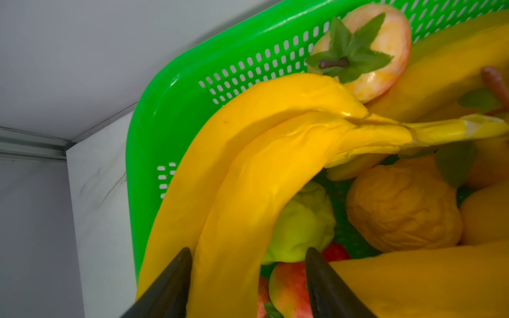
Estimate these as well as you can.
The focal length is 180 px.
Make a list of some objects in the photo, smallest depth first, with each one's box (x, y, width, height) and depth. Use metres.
- persimmon with green leaves: [306, 4, 105, 99], 0.097 m
- yellow-green fruit: [346, 154, 116, 98], 0.111 m
- yellow-green fruit: [262, 181, 74, 84], 0.127 m
- green plastic basket: [126, 0, 382, 277], 0.134 m

